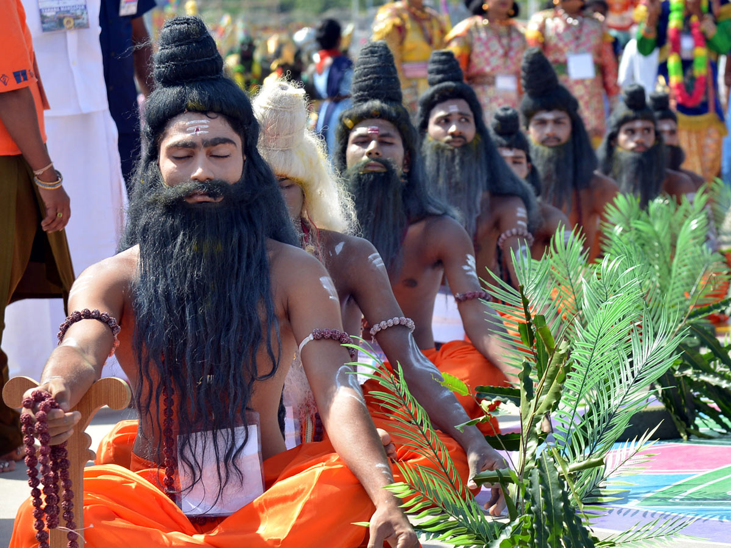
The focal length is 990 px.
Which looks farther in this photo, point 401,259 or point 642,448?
point 401,259

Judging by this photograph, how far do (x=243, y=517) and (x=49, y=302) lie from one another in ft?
9.16

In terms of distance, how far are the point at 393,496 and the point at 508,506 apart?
27 cm

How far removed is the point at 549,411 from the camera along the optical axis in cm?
229

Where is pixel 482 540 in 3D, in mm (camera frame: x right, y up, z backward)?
(270, -614, -2273)

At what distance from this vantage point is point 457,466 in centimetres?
292

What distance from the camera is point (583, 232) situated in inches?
263

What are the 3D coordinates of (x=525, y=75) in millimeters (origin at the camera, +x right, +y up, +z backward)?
(1099, 1368, -6781)

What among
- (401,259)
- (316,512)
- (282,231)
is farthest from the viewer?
(401,259)

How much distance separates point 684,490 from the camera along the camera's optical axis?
338cm

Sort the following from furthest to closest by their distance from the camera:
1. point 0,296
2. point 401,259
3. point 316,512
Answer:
1. point 401,259
2. point 0,296
3. point 316,512

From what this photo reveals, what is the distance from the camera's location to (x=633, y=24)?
10.8 m

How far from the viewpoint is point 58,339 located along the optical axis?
2.39 metres

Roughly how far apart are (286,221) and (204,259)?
34 centimetres

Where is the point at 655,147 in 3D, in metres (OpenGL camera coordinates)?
(2.27, 1.00, -7.73)

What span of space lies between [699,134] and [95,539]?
8448 mm

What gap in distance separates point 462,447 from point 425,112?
111 inches

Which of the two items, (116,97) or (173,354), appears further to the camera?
(116,97)

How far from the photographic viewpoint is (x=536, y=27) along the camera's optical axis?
8820 mm

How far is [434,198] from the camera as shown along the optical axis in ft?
14.2

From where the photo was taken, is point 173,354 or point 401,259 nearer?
point 173,354

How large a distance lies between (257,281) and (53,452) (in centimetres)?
76

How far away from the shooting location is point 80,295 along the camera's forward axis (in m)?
2.50
